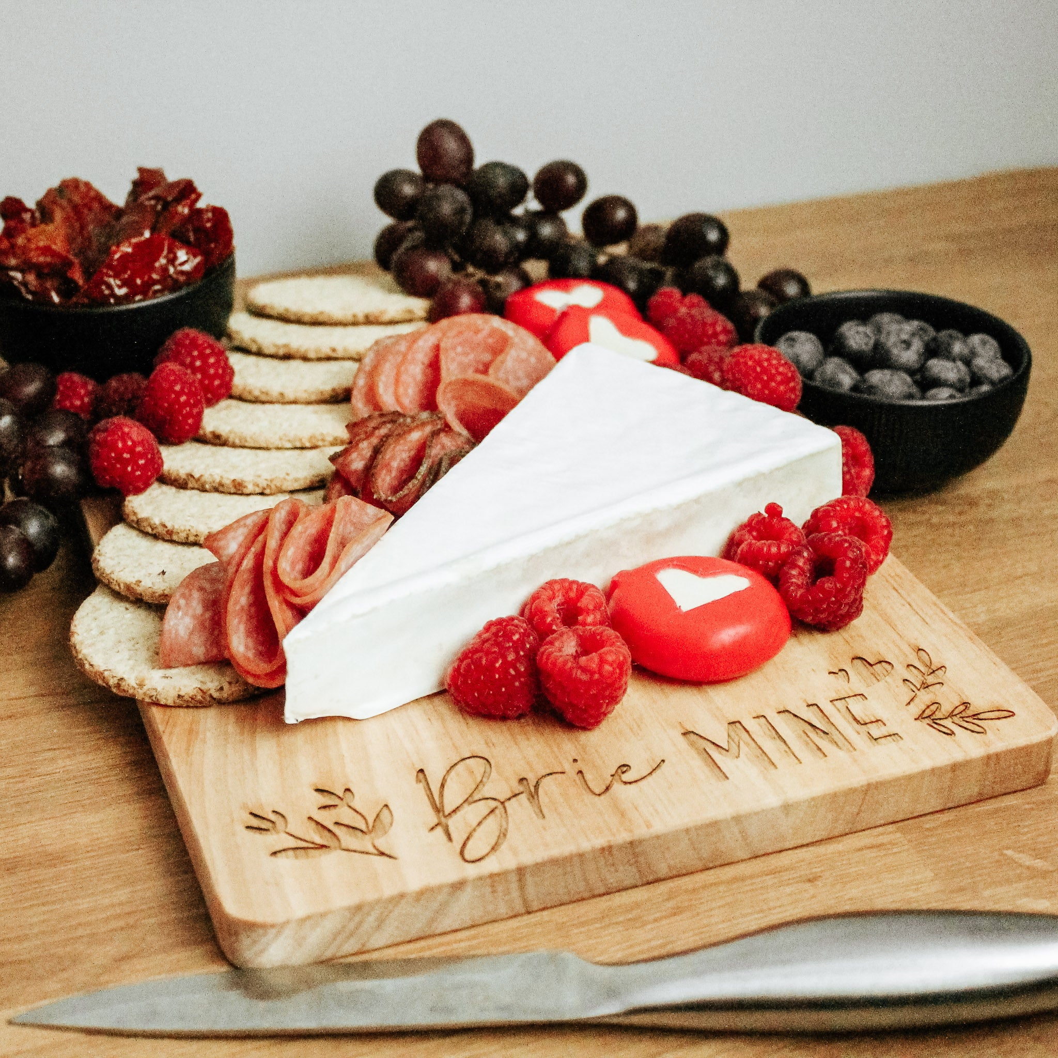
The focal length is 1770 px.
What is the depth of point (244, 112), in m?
0.663
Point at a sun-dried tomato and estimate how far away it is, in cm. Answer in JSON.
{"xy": [143, 271], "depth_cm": 51.0}
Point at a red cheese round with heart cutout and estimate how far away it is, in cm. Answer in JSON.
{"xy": [698, 617], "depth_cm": 41.6}
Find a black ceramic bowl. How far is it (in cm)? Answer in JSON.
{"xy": [911, 423], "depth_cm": 48.0}
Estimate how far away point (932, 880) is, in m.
0.382
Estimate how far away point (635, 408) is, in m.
0.473
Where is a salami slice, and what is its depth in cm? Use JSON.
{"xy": [253, 623], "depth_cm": 41.7}
